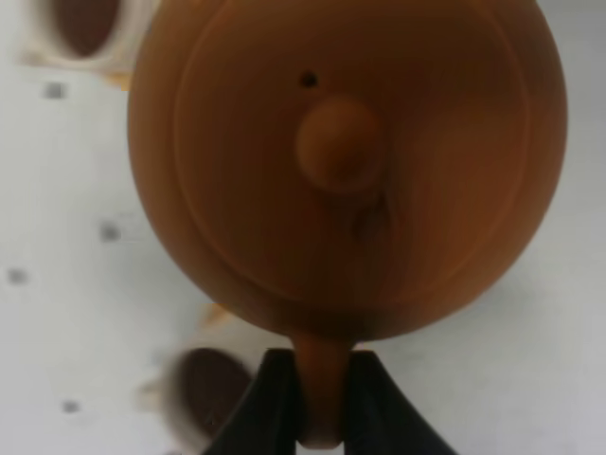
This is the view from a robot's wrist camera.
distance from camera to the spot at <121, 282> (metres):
0.281
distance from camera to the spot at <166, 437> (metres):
0.292
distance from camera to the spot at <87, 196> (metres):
0.278
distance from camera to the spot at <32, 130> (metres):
0.283
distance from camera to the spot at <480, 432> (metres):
0.223
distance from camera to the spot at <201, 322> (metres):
0.266
